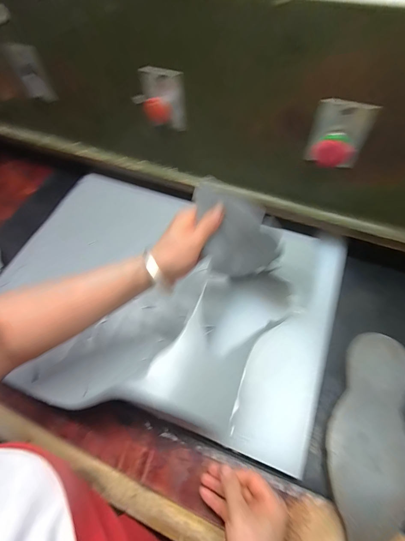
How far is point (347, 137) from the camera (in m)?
0.378
